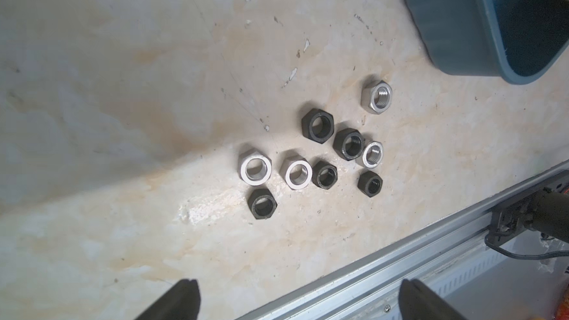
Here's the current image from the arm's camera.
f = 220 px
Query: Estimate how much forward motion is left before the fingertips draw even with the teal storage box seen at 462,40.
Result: About 117 mm along the axis.
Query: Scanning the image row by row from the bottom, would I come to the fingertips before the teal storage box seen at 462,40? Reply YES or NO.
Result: YES.
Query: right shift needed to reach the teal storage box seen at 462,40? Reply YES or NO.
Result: YES
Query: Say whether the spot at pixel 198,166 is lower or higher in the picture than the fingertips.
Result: The spot at pixel 198,166 is higher in the picture.
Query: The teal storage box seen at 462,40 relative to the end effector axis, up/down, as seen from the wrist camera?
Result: Moving 91 mm up aligns it.
